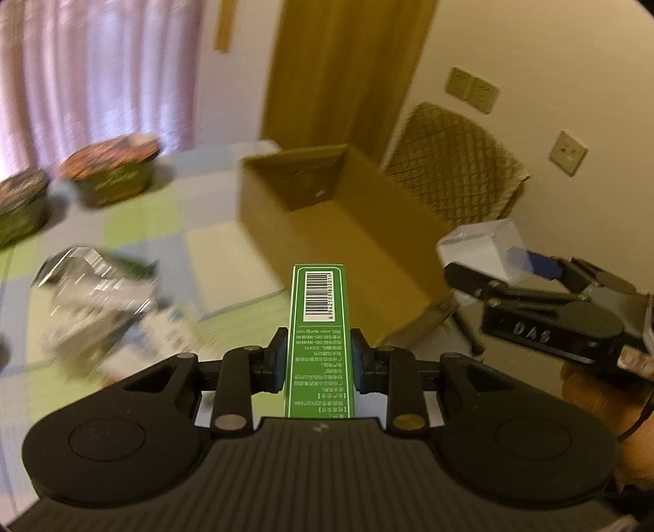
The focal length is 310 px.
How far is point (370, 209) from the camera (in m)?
0.540
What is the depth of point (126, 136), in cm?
49.5
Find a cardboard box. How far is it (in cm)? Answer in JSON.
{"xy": [312, 206], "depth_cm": 59.4}
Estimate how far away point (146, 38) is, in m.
0.903
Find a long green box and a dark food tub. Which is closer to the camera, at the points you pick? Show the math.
Long green box: at (319, 390), depth: about 11.6 cm
Dark food tub: at (112, 170), depth: about 42.6 cm
Comparison: 11.6 < 42.6
Answer: long green box
